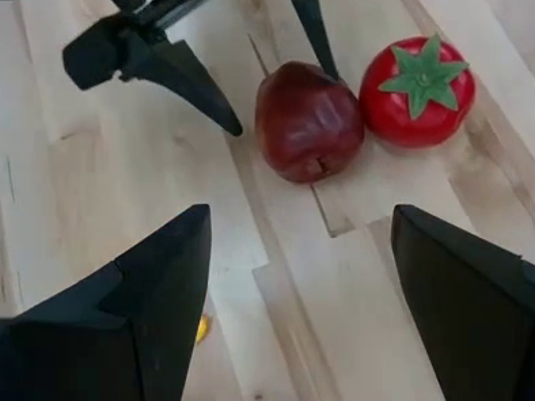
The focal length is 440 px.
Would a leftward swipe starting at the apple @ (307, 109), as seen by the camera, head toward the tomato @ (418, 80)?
no
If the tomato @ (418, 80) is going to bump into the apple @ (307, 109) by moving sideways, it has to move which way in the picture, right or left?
left
